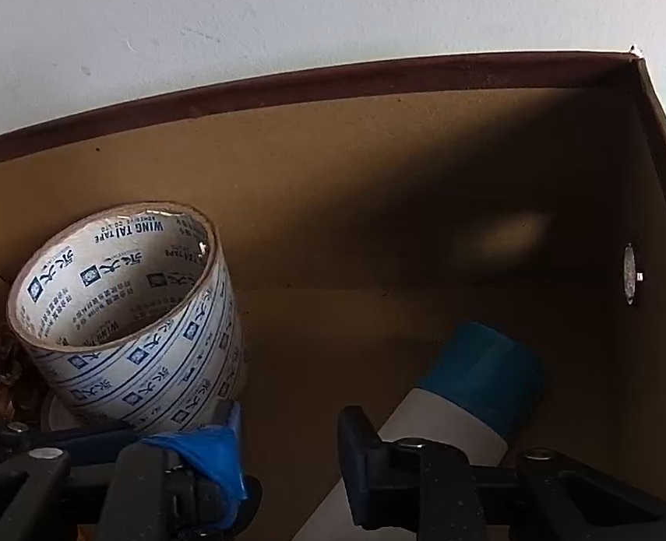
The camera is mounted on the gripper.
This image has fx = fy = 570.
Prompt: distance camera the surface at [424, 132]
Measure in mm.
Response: 175 mm.

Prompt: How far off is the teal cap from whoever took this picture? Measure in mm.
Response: 186 mm.

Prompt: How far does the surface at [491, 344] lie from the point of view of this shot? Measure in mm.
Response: 195 mm.

